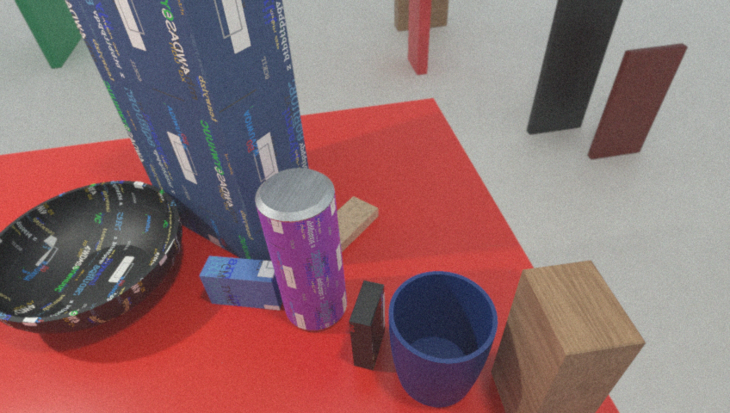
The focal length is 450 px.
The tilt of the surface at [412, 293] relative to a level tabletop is 89 degrees.
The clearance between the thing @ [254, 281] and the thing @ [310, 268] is 0.4 cm.
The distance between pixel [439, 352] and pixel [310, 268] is 12.4 cm.
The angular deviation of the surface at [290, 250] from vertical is 0 degrees.
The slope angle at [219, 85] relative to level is 90 degrees.
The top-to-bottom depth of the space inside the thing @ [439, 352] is 7.2 cm.
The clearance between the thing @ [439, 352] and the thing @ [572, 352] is 0.7 cm.
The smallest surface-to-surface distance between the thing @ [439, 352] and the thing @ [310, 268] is 5.1 cm.
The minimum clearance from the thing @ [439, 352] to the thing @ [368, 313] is 1.0 cm.
